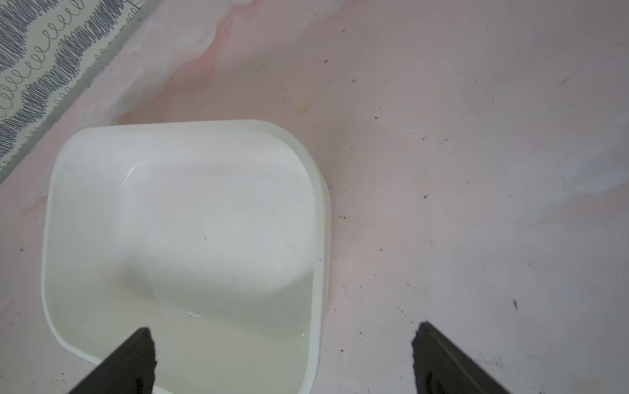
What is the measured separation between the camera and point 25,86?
291mm

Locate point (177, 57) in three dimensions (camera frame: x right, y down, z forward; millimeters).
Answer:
(-138, -131, 256)

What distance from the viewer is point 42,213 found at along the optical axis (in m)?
0.32

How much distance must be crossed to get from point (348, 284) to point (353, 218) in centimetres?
4.5

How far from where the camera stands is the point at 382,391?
0.20 meters

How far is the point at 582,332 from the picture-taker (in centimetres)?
17.3

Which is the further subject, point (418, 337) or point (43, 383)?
point (43, 383)

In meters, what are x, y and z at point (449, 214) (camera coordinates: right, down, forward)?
(0.084, 0.009, 0.190)

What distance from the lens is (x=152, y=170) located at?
264mm

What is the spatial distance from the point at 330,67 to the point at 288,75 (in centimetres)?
3.5

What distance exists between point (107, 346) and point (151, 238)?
0.303 ft

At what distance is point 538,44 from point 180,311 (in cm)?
32.4

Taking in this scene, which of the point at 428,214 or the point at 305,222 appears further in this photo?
the point at 305,222

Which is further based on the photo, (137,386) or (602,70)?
(602,70)

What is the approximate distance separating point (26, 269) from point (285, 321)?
1.213 ft

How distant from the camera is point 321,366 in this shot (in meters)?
0.21

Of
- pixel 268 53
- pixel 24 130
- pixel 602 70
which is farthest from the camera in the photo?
pixel 24 130

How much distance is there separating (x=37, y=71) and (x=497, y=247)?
0.48 m

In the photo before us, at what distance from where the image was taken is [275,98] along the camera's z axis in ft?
0.74

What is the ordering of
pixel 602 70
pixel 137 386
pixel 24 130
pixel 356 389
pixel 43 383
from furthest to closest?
pixel 24 130
pixel 43 383
pixel 356 389
pixel 602 70
pixel 137 386

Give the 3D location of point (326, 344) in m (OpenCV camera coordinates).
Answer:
(0.007, 0.100, 0.212)

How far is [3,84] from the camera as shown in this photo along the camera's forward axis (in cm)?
27.5

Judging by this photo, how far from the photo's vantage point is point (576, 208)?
17.3 centimetres
